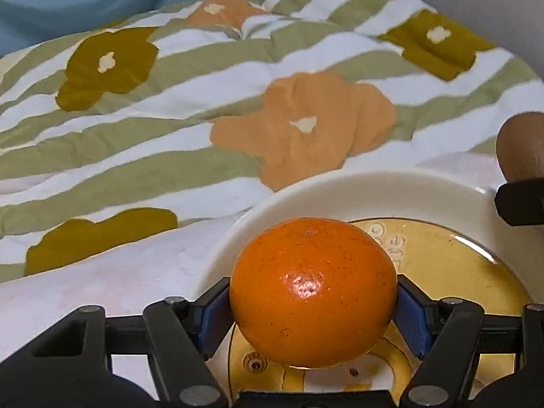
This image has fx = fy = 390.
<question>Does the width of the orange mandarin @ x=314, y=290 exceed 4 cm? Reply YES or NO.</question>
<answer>YES</answer>
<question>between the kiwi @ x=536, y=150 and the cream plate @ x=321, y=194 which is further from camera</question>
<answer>the cream plate</answer>
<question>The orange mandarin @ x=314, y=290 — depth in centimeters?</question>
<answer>11.7 cm</answer>
